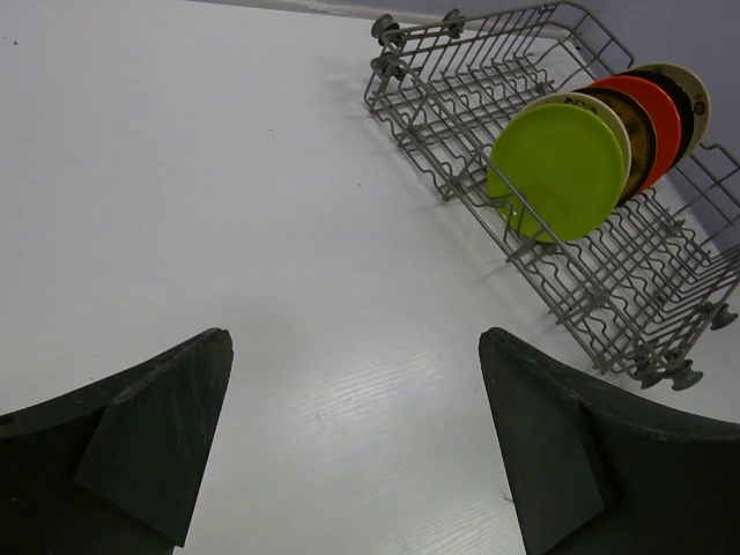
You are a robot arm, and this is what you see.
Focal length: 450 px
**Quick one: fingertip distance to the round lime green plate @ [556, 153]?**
approximately 16.5 inches

